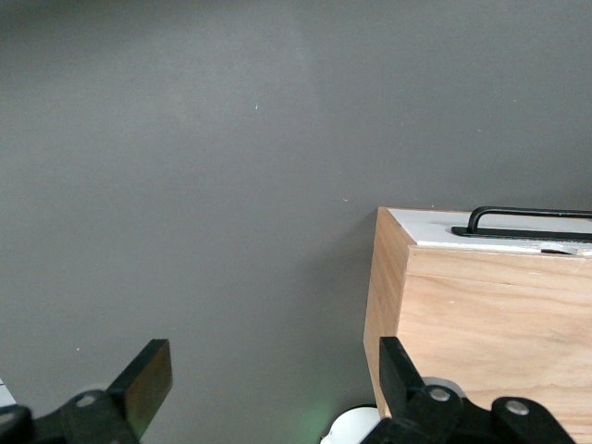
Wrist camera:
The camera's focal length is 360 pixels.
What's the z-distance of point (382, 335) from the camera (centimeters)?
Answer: 50.0 cm.
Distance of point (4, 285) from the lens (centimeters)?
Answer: 65.8 cm.
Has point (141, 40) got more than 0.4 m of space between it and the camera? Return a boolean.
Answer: True
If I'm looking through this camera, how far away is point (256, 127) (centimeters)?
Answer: 56.5 cm.
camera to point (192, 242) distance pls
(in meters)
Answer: 0.623 m.
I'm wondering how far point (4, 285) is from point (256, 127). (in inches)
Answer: 21.9 in.
